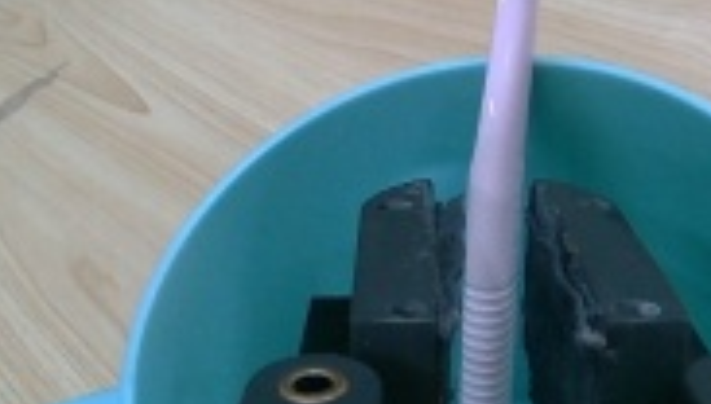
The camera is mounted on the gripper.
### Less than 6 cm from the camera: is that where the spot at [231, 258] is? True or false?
False.

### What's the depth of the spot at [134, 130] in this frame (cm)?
Roughly 29.3 cm.

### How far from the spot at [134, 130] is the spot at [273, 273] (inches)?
Roughly 6.8 in.

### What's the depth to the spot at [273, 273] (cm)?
Roughly 13.5 cm.

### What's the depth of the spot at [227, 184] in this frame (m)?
Roughly 0.124 m.

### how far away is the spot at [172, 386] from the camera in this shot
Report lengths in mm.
Roughly 115 mm.

